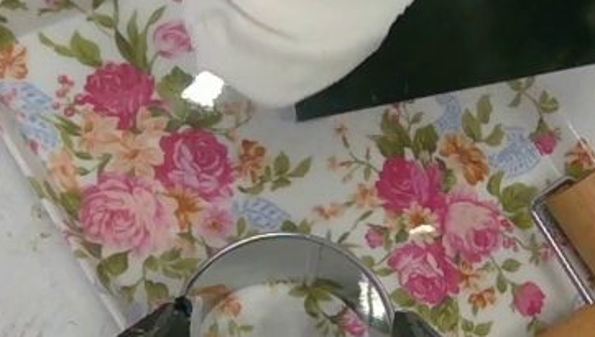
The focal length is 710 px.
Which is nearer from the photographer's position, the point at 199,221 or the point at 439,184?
the point at 199,221

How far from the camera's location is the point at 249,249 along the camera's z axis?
0.26m

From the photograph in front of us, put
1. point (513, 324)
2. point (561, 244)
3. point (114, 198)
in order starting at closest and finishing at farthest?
point (114, 198)
point (513, 324)
point (561, 244)

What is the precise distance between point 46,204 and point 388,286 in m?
0.13

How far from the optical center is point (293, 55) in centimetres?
17.6

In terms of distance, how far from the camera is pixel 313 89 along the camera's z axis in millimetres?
186

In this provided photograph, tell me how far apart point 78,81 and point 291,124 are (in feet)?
0.28

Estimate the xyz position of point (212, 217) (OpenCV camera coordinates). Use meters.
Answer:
(-0.031, 0.019, 0.267)

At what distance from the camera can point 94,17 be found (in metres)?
0.29

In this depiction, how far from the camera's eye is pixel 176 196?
267 mm

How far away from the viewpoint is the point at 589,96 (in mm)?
352

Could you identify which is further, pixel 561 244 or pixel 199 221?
pixel 561 244

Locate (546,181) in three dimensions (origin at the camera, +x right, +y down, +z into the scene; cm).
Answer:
(11.3, 0.6, 32.1)

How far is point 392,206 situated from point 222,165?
0.233 feet

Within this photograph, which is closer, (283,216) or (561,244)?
(283,216)

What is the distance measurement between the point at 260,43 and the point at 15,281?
12.8 centimetres

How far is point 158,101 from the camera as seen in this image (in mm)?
279

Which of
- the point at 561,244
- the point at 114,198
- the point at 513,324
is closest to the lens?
the point at 114,198

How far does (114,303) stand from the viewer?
0.761ft

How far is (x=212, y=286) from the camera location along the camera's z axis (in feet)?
0.84

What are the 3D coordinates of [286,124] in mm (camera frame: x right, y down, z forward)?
(-4, -17, 293)

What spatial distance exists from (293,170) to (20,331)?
0.384 feet

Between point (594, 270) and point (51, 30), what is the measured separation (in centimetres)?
23.9
